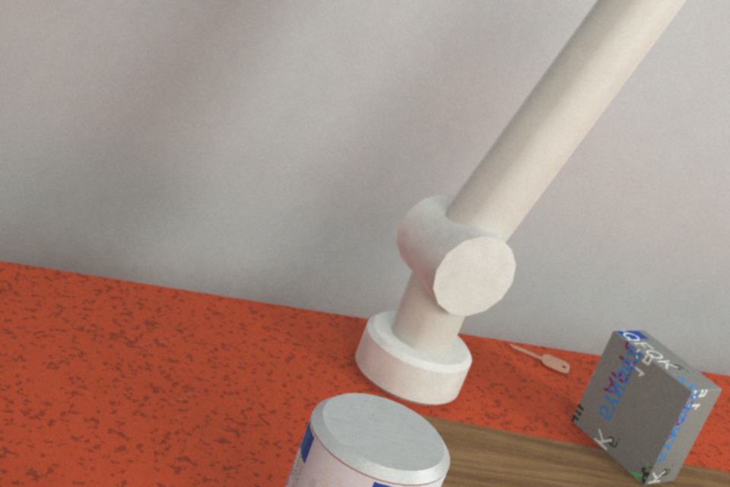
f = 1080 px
Q: Am I right that the key at (x=546, y=361) is closer to the camera than the surface at (x=289, y=412), or not?
A: no
Q: What's the depth to the box at (x=645, y=406)?
A: ~30.5 inches
Q: Farther one, the surface at (x=611, y=108) or the surface at (x=496, y=238)?
A: the surface at (x=611, y=108)
Q: Depth estimate for the surface at (x=196, y=323), please.
A: ~30.5 inches
